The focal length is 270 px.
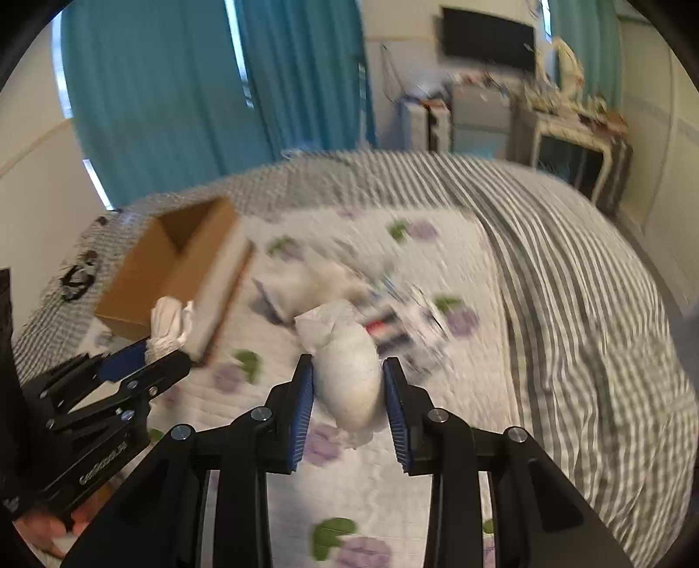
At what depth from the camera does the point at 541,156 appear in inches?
58.77

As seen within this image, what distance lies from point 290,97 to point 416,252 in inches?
82.00

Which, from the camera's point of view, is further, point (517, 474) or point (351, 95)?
point (351, 95)

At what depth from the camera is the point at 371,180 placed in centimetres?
50.0

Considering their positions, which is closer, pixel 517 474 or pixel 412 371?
pixel 517 474

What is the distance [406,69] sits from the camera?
4.807 feet

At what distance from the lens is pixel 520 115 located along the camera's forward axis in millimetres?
1407

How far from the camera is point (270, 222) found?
0.46m

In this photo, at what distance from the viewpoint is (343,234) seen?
0.40 m

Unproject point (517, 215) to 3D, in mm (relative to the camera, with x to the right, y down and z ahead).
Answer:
(276, -115, 372)

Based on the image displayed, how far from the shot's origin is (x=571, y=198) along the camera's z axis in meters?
0.41

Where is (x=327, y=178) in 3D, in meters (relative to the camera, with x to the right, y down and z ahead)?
(-0.044, -0.218, 0.525)

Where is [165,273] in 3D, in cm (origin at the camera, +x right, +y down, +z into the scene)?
(-33.7, -2.3, 41.3)

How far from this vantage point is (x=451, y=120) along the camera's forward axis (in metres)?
1.39

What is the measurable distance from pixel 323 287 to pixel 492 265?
8.99 inches

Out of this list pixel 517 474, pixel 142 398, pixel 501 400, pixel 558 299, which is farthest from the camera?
pixel 558 299

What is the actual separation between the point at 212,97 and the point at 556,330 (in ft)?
6.35

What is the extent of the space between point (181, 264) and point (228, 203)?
12.6cm

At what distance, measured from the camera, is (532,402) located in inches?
8.28

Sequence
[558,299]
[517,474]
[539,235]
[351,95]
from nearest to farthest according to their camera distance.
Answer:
[517,474] → [558,299] → [539,235] → [351,95]

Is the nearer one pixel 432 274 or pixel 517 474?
pixel 517 474

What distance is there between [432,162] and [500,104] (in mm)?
1320

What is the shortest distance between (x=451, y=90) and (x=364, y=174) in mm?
1357
